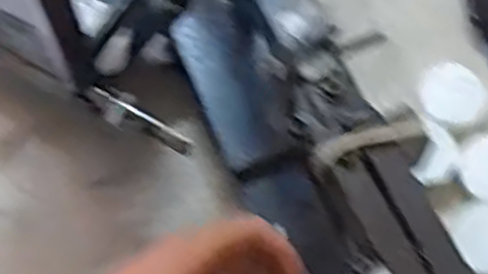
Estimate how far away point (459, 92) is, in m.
0.517
